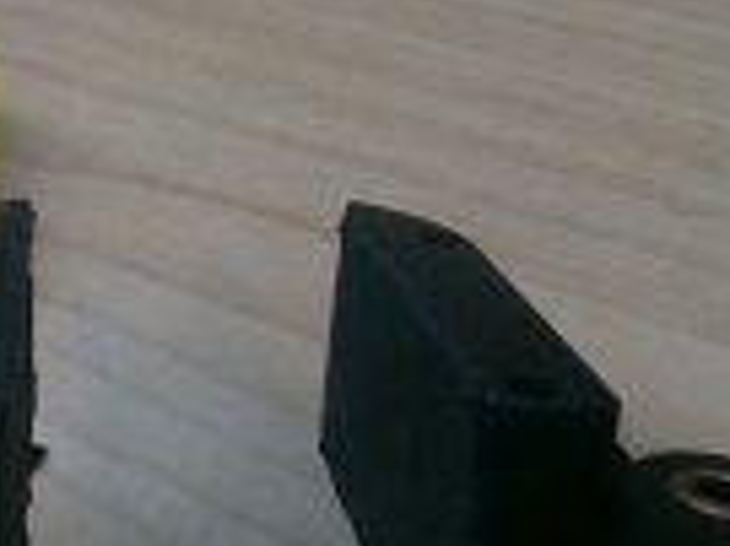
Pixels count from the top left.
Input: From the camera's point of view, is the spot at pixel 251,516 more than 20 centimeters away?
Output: No
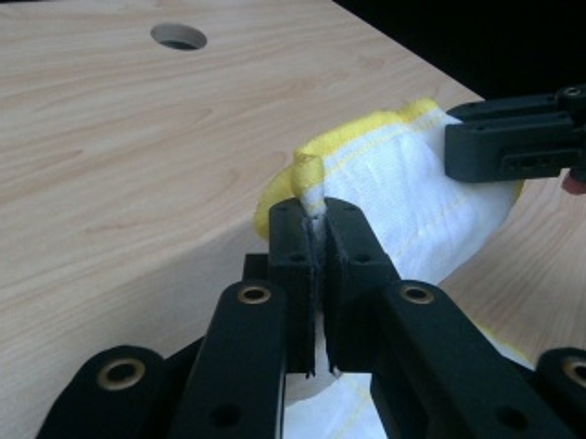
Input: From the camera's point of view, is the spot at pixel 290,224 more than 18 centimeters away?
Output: No
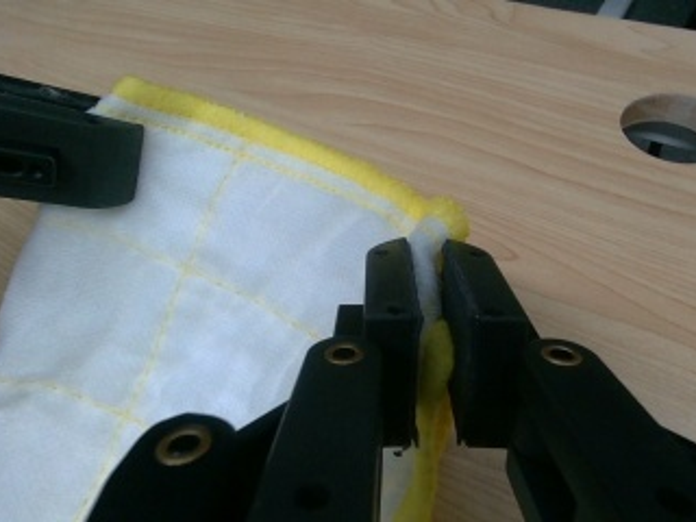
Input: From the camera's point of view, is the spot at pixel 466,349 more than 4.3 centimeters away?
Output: Yes
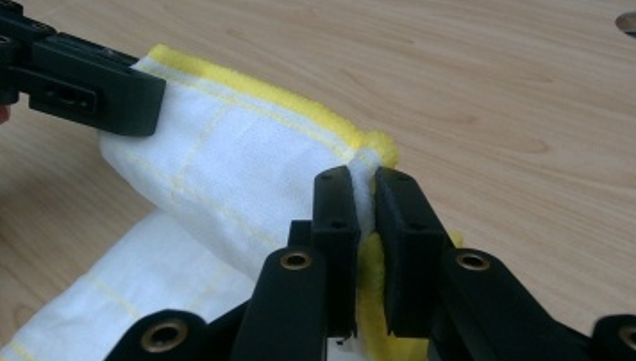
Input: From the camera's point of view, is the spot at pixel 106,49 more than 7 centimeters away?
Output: Yes
